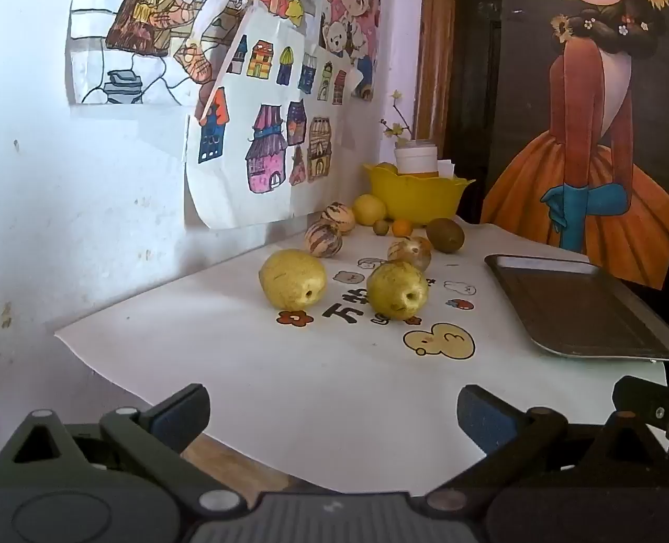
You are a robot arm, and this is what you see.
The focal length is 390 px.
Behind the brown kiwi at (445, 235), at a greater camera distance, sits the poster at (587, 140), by 0.260 m.
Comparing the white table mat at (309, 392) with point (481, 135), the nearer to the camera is the white table mat at (309, 392).
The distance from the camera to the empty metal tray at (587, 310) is 0.393 m.
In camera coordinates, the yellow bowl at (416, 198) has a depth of 0.671 m.
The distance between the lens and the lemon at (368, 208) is 0.669 m.
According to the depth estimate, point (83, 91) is 0.224 m from the camera.
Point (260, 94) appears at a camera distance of 0.417 m.
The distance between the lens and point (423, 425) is 0.212 m.
